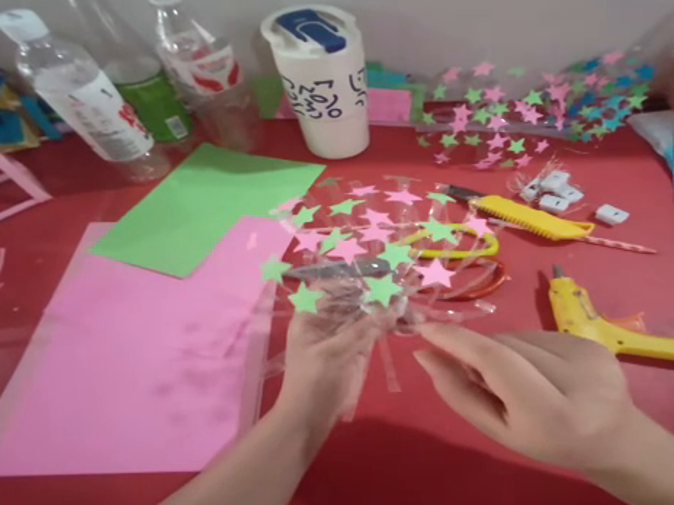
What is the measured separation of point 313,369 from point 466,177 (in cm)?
33.4

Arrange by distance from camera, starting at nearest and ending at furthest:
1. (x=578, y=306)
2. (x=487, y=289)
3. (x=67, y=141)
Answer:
(x=578, y=306)
(x=487, y=289)
(x=67, y=141)

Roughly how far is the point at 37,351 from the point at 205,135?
1.136 feet

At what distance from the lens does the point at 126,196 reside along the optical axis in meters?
0.548

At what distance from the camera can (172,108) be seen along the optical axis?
1.688ft

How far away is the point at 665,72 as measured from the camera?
48.2 cm

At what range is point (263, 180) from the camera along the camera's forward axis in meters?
0.532

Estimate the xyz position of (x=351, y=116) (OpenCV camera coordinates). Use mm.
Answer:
(16, -183, 474)

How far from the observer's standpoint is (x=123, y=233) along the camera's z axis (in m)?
0.508

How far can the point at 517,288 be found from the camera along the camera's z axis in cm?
40.8

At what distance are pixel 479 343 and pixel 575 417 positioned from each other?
49 mm

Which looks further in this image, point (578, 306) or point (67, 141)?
point (67, 141)

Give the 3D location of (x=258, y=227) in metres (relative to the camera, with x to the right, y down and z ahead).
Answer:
(-0.082, -0.034, 0.488)

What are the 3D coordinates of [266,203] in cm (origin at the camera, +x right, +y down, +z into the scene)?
(-7.6, -7.0, 50.8)

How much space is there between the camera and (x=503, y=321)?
1.278ft

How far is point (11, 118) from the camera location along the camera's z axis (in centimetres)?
57.9

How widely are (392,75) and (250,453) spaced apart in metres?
0.510

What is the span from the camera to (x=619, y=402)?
0.175m

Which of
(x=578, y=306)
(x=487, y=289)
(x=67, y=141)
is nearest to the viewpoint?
(x=578, y=306)

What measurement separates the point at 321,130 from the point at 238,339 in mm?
291

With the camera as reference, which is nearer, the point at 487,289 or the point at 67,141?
the point at 487,289

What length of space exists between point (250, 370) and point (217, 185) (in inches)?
11.09
